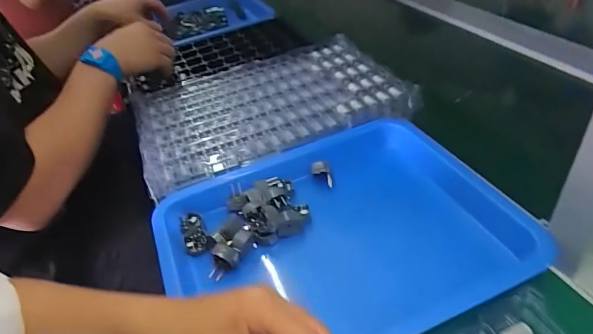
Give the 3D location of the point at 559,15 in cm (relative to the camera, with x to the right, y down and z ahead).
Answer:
(70.4, -40.6, 111.2)

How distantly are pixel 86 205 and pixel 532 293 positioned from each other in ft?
2.101

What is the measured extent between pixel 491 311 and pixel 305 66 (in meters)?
0.458

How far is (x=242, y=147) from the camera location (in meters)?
0.522

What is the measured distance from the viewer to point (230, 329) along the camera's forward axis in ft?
0.814

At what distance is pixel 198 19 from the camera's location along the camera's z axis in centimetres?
102.1

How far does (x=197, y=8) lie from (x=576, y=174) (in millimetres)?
910

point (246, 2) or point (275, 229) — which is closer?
point (275, 229)

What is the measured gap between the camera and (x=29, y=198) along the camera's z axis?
2.104 ft

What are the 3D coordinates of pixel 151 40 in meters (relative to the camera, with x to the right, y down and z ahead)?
(-0.230, -0.202, 0.655)

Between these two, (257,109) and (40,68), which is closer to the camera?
(257,109)

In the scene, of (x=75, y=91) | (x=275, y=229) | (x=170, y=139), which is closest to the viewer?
(x=275, y=229)

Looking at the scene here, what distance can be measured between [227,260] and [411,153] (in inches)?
10.10

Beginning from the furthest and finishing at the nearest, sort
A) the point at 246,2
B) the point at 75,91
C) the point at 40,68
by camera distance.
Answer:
the point at 246,2 > the point at 40,68 > the point at 75,91

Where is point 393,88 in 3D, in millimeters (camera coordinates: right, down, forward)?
(135, -109, 578)

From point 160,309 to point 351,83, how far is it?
42.0cm

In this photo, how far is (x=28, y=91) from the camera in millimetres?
638

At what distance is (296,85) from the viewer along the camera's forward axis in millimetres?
629

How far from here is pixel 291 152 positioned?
1.667 feet

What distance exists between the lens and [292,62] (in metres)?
0.684

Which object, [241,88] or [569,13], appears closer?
[241,88]

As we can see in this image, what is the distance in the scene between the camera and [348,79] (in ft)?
1.999

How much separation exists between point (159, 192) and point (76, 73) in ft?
0.828
